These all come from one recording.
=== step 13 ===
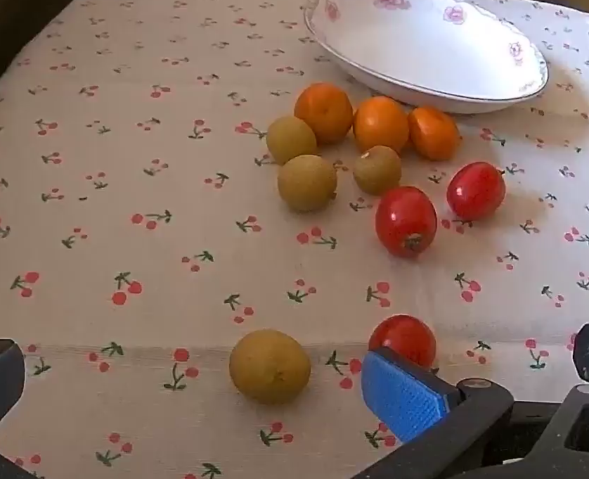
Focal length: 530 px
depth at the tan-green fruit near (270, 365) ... 0.182 metres
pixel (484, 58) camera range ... 0.381 metres
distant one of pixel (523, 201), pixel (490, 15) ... pixel (490, 15)
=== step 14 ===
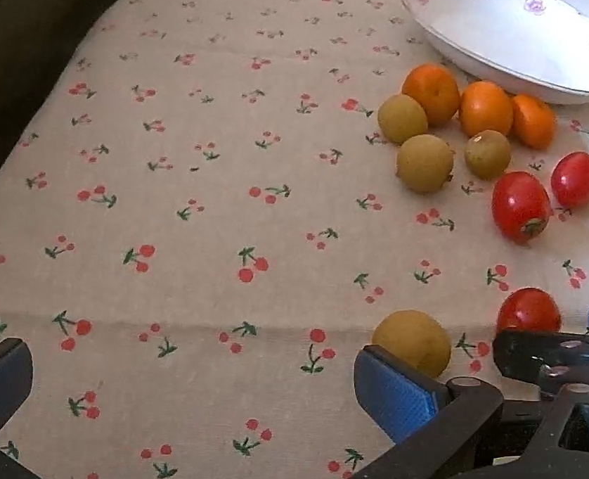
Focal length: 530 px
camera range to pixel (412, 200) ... 0.252 metres
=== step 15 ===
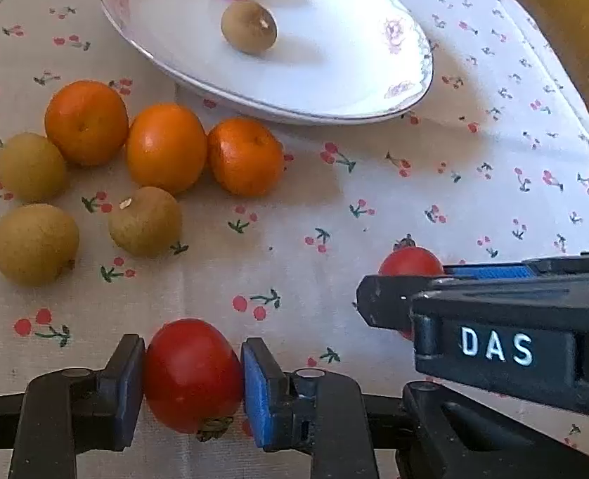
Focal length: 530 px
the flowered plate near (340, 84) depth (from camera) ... 0.273 metres
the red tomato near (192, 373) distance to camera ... 0.134 metres
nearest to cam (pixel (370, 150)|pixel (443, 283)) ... pixel (443, 283)
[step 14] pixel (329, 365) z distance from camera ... 0.192 metres
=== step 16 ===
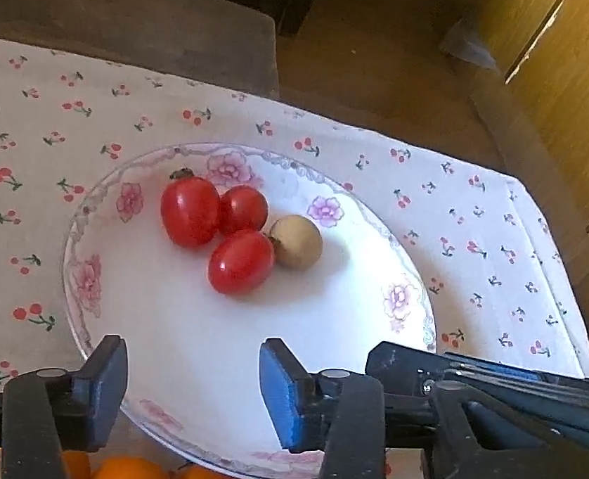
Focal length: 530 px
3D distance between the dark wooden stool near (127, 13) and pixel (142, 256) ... 0.257 metres
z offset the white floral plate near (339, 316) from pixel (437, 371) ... 0.110 metres
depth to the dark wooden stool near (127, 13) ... 0.395 metres
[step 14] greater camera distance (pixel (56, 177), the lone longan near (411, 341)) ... pixel (56, 177)
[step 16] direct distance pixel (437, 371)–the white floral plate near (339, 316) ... 0.113 metres
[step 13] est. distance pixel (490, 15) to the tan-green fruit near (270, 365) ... 0.355 metres
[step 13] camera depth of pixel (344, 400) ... 0.199 metres
